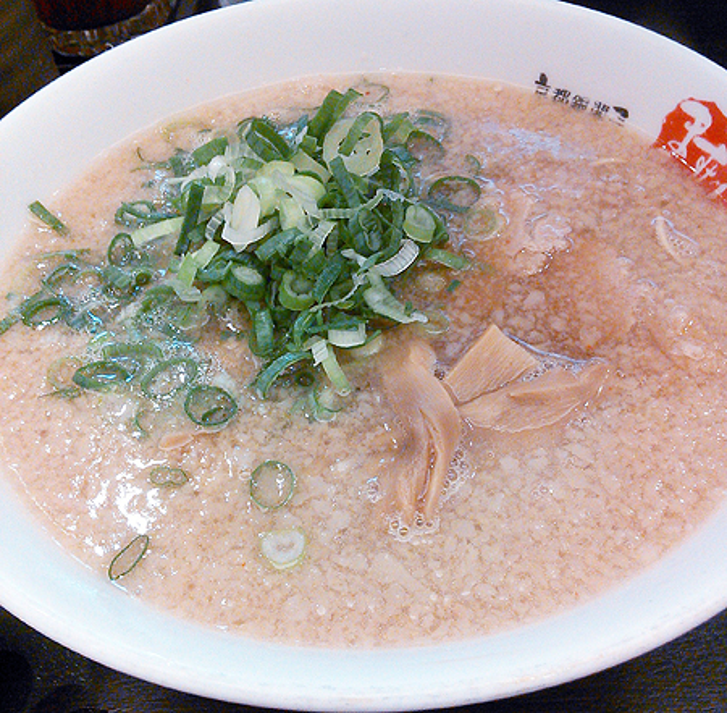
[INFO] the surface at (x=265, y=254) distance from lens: 261 mm.
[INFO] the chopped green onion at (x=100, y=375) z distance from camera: 264 mm.
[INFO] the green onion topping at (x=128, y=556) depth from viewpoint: 236 mm.
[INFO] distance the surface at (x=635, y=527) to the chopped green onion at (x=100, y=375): 134 mm.
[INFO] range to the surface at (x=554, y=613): 223 mm.
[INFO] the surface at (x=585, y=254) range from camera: 284 mm.
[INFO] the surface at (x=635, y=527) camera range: 234 mm.
